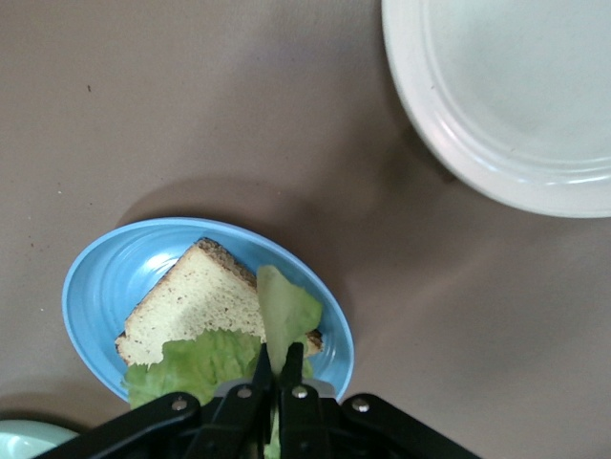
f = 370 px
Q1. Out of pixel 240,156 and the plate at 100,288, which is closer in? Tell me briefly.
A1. pixel 240,156

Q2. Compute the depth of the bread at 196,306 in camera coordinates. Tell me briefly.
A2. 8.7 inches.

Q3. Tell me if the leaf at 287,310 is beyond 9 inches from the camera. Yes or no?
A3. No.

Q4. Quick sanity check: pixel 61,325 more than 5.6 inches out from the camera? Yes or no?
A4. Yes.

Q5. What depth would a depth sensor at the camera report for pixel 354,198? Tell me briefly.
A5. It's roughly 8.2 inches from the lens.

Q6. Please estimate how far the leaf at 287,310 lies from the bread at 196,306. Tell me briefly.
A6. That's roughly 3.2 inches.

